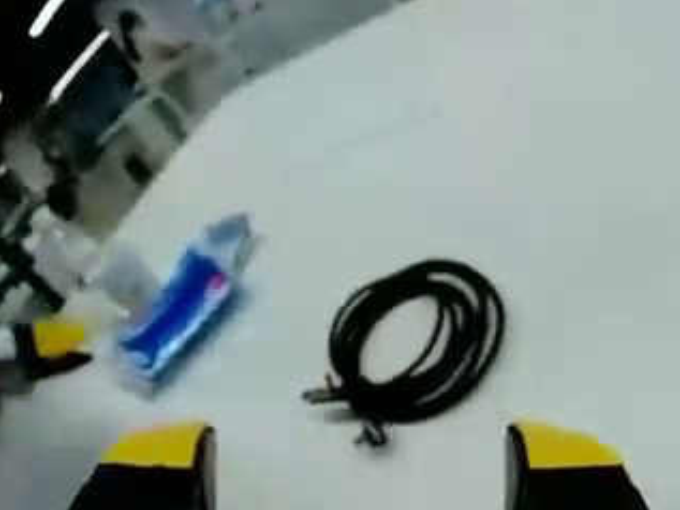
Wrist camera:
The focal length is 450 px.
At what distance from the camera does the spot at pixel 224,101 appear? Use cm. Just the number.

122.0

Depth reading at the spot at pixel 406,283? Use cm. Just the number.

29.9

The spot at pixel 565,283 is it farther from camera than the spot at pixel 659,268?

Yep

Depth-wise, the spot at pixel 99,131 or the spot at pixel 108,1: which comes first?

spot at pixel 108,1

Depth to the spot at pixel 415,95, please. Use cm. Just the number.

52.1

